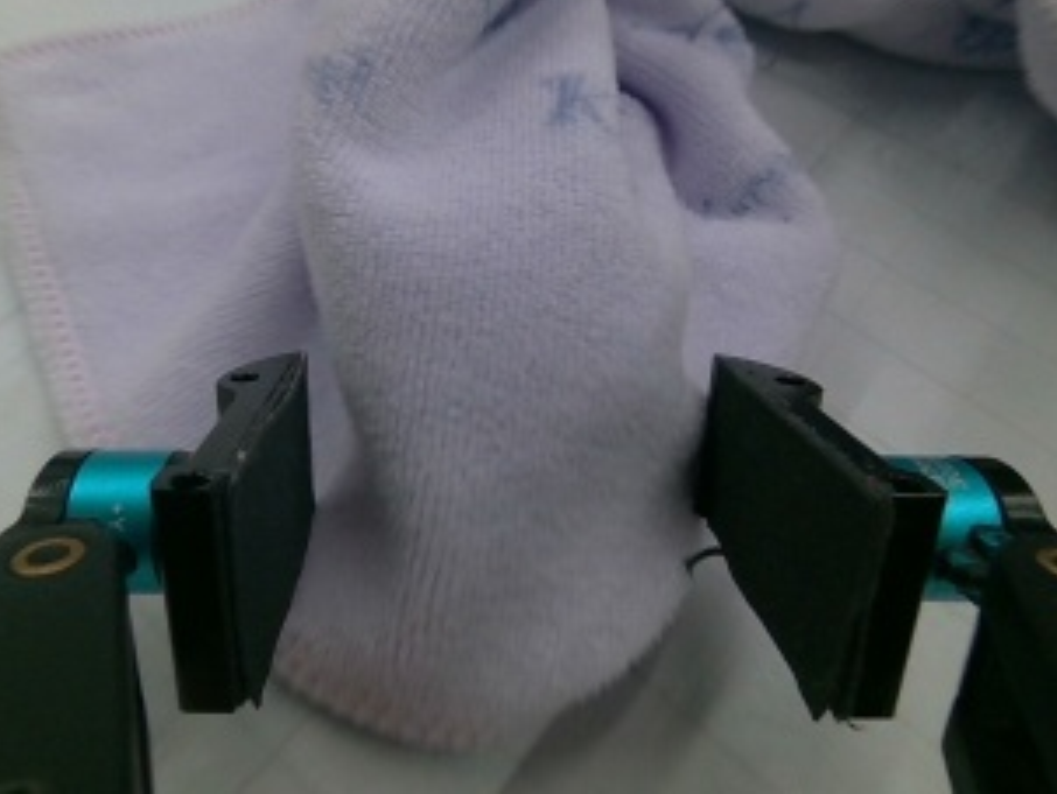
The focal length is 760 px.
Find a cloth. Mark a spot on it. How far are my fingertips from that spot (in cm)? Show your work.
Where the fingertips would meet: at (499, 424), depth ≈ 11.4 cm
Cloth: at (432, 173), depth ≈ 8.6 cm
Forward = object depth − fingertip depth = 8.6 − 11.4 = -2.8 cm
Right of the fingertips ≈ -1.0 cm
Down from the fingertips ≈ -3.0 cm
Total distance = √(forward² + right² + down²) = √((-2.8)² + (-1.0)² + (-3.0)²) = 4.2 cm
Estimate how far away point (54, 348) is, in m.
0.125
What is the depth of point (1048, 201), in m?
0.164
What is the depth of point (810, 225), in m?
0.116
